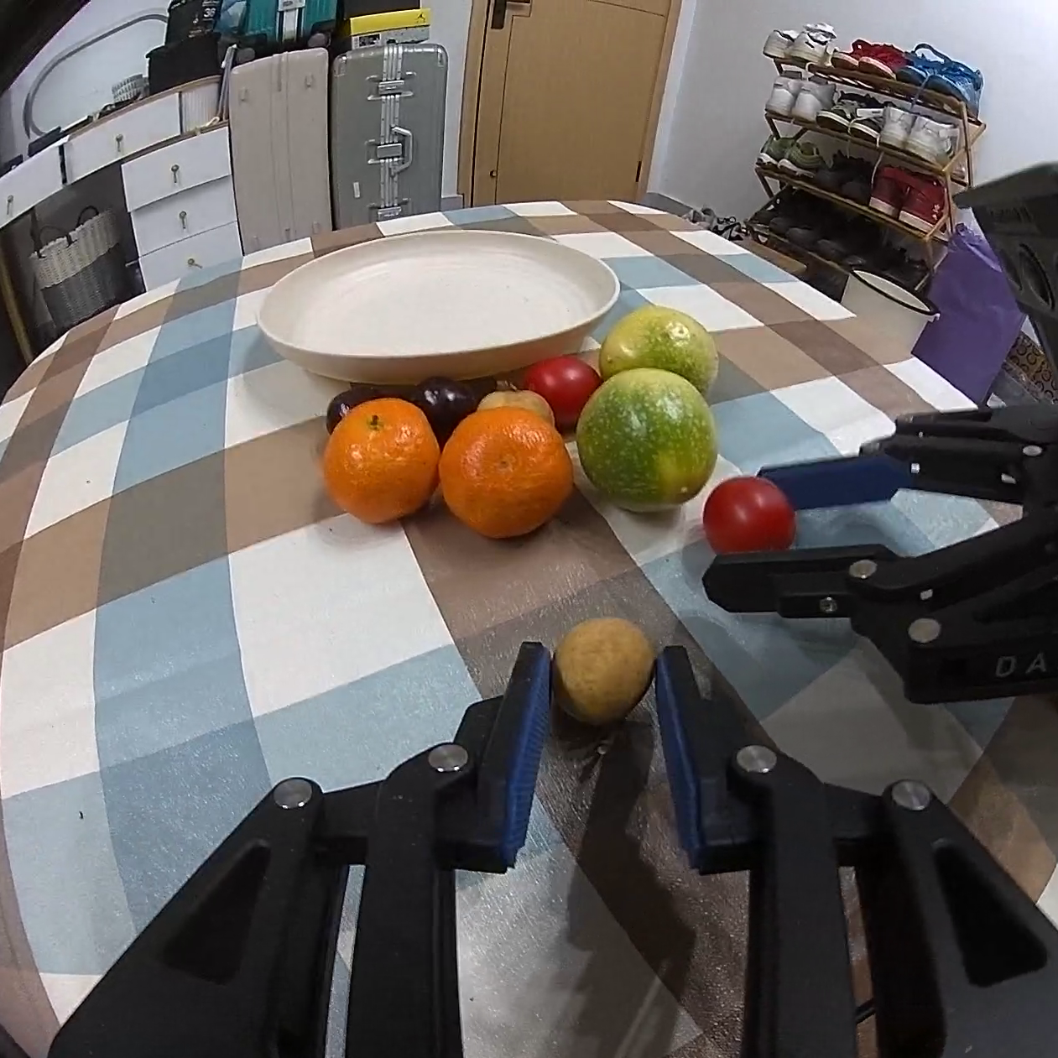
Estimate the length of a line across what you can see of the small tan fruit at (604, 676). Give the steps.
Actual size ≈ 2.9 cm
Endpoints: (604, 617), (604, 725)
Size in pixels = 725 − 617 = 108 px
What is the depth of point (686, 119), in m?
2.272
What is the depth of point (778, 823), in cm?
6.2
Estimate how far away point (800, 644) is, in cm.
20.0
